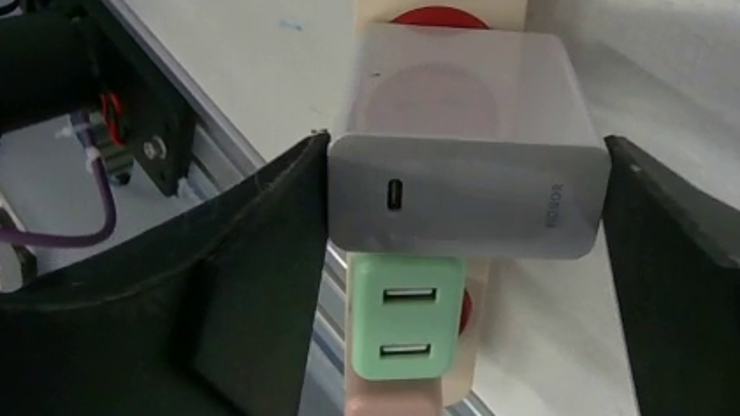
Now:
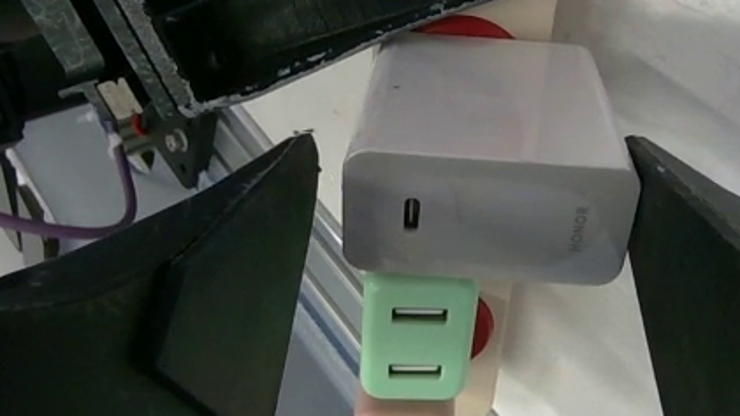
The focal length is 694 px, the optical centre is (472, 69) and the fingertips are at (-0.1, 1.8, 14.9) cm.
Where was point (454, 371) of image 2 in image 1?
[442, 348]
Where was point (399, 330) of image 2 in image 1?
[390, 311]
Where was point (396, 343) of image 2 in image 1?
[387, 324]
